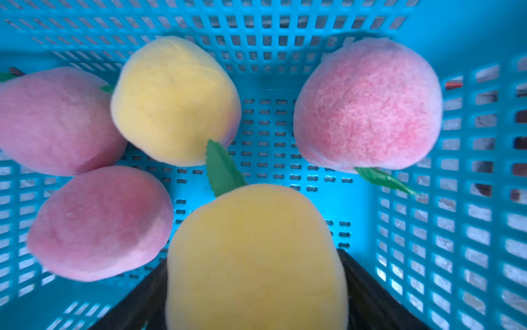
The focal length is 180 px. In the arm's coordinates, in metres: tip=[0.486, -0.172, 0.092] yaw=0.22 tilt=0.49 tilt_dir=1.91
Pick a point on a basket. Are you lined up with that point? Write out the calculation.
Basket: at (440, 245)
Spot straight below the gripper: (264, 217)
Error right in the image: about 0.104 m
Error up in the image: about 0.001 m
Image right, in the arm's axes = (cos(yaw), sin(yaw)) = (cos(0.22), sin(0.22)) = (0.976, 0.218)
Image up, in the arm's axes = (-sin(yaw), cos(yaw)) = (-0.218, 0.976)
Move = error right * image right + error up * image up = 0.104 * (0.976, 0.218) + 0.001 * (-0.218, 0.976) = (0.101, 0.024) m
Target = tip + move = (0.486, -0.172) + (0.101, 0.024) = (0.587, -0.148) m
Length of the move = sqrt(0.101^2 + 0.024^2) = 0.104 m
Lined up (within 0.02 m)? 0.104 >= 0.02, so no
